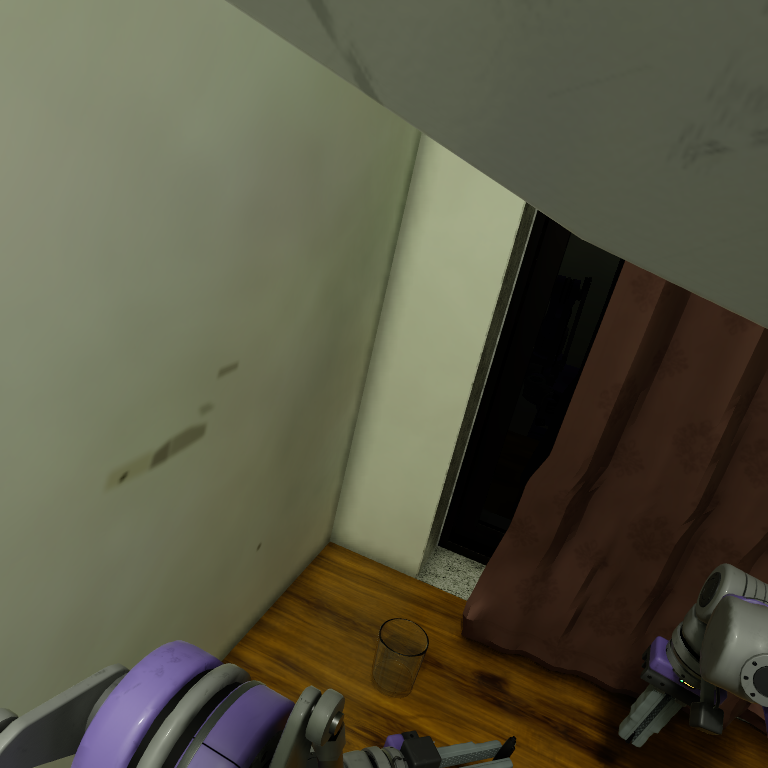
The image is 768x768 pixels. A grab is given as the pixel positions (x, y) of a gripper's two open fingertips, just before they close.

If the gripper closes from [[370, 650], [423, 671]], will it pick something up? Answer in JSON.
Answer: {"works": true}

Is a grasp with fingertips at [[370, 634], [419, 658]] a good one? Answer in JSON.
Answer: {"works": false, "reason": "finger_hits_object"}

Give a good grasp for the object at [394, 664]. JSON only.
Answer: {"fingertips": [[368, 653], [423, 674]]}

